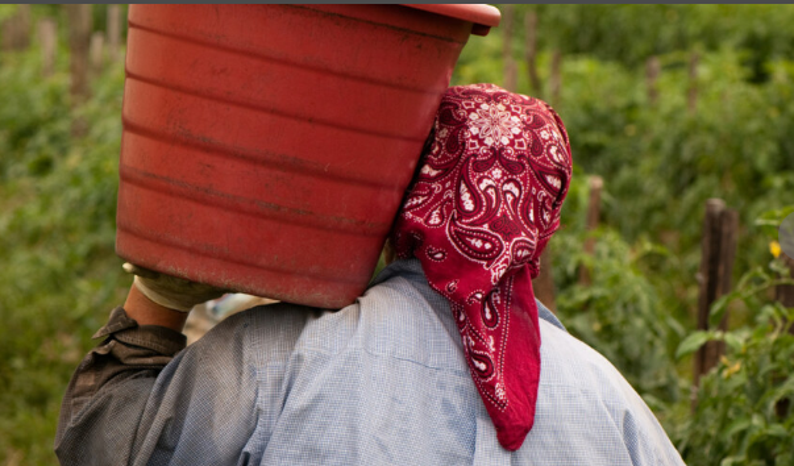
Input: How far into the scene is point column 391, row 96, counting from the camera? Round it.
Output: The depth is 1.6 m.
Input: Estimate how far from the lens the red plastic bucket at column 277, row 137 is. Round it.
Output: About 1.6 m.
Input: How far does the camera sit from point column 271, row 379? Round it.
Output: I'd say 1.7 m.
Input: Taking depth into account, what's the distance between the red plastic bucket at column 277, row 137 and point column 466, row 383? Round it.
Output: The distance is about 0.4 m.
